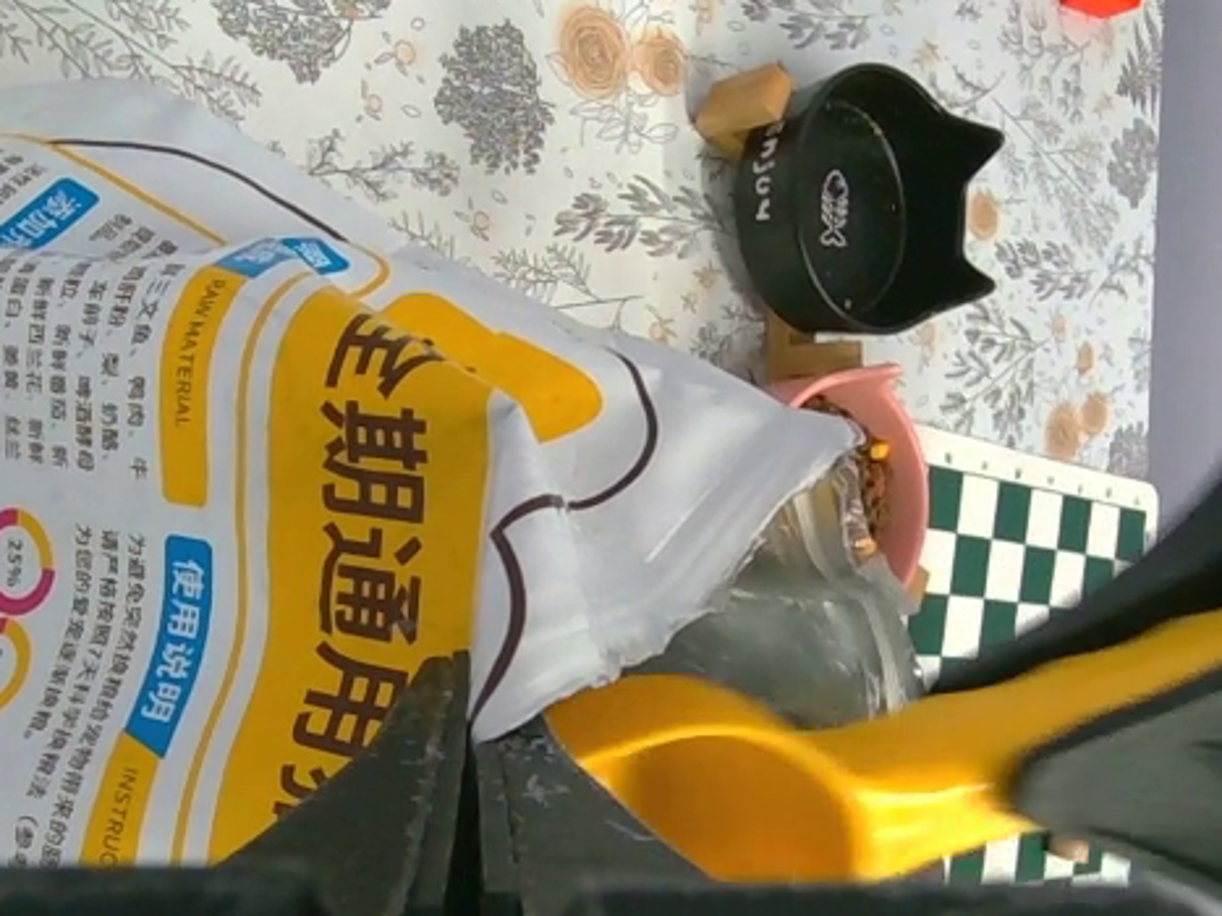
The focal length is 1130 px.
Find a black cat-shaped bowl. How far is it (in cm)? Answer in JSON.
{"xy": [854, 174], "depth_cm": 56.2}
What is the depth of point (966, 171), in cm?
55.7
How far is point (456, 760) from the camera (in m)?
0.10
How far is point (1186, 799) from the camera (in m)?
0.20
